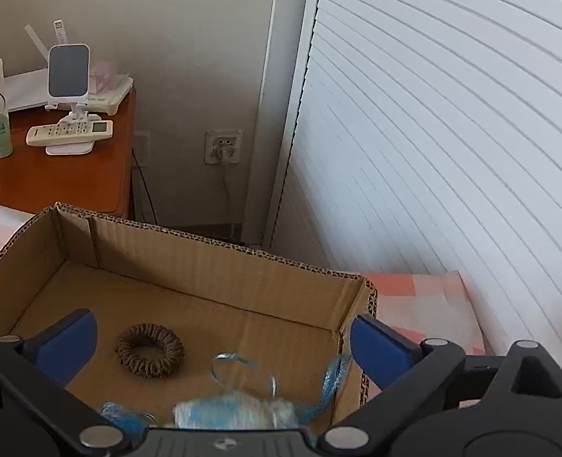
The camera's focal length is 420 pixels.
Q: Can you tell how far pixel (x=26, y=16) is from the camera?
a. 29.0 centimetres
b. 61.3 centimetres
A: b. 61.3 centimetres
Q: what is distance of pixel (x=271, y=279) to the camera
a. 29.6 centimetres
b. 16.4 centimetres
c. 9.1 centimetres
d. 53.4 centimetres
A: a. 29.6 centimetres
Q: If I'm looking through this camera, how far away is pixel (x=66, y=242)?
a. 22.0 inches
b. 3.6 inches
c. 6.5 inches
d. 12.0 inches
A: d. 12.0 inches
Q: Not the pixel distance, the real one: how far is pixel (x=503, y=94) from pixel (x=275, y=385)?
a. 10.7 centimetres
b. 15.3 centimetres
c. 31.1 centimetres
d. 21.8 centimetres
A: c. 31.1 centimetres
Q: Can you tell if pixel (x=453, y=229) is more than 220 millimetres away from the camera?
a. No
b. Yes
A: b. Yes
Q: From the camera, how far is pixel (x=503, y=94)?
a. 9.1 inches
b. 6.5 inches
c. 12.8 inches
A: c. 12.8 inches
